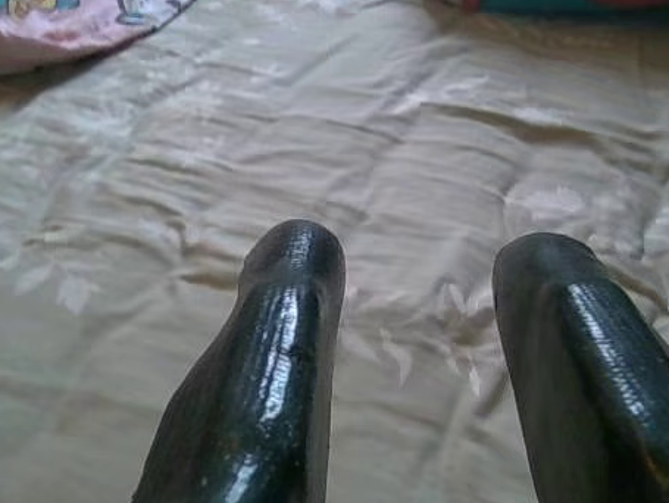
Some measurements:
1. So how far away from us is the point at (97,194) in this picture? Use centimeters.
59.3 cm.
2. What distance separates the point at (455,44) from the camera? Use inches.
31.8 in.
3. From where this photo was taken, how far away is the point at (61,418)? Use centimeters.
42.7 cm.
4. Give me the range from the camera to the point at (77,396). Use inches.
17.3 in.
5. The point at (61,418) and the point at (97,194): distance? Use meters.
0.242 m.
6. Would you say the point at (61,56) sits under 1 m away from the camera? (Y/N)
Y.
